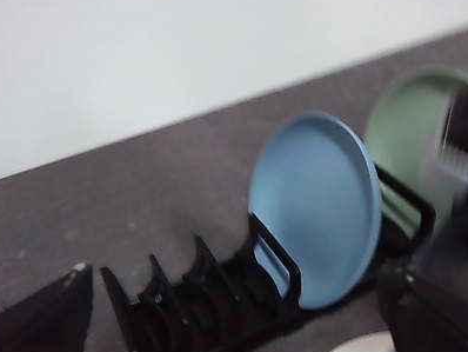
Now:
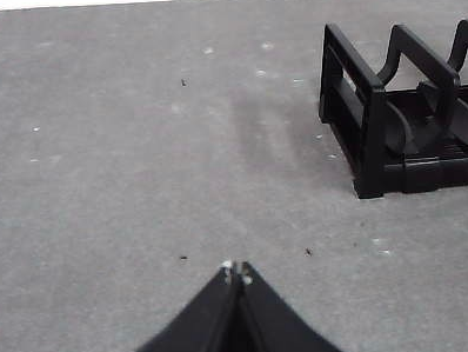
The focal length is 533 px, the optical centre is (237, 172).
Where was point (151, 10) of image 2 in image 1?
out of view
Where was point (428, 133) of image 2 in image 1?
[184, 343]
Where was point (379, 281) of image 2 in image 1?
out of view
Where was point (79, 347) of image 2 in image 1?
out of view
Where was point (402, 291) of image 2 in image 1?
out of view
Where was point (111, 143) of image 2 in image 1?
out of view
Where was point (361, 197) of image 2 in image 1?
out of view
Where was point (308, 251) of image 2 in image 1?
out of view
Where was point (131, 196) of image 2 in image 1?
out of view
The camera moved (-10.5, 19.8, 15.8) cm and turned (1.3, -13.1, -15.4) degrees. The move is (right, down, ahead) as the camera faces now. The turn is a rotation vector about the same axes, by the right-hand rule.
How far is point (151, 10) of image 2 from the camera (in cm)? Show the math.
Same point in image 1: out of view, so can't triangulate
Depth by eye: about 70.8 cm
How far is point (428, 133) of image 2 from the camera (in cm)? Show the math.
Same point in image 1: (184, 343)
Lens distortion: small
Without the rotation = (184, 343) rotated by (-1.3, 13.1, 15.4) degrees = (260, 351)
Disparity in y = 351 - 133 = 218 px
Pixels from centre = 351 - 172 = 179 px
Depth = (focal length * move down - pixels from centre * move ahead) / disparity = (533 * 19.8 - 179 * 15.8) / 218 = (10553.4 - 2828.2) / 218 = 7725.2 / 218 = 35.4 cm
